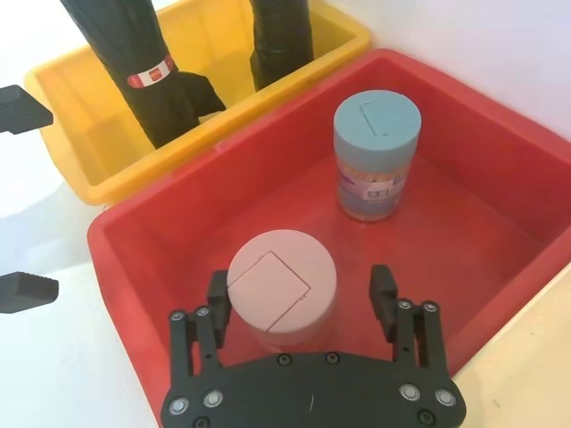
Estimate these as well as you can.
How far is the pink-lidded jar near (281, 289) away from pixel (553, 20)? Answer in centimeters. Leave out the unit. 18.4
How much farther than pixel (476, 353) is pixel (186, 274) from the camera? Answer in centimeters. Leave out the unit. 11.8
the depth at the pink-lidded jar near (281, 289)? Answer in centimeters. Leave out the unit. 15.5
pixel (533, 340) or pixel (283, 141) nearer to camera pixel (533, 340)
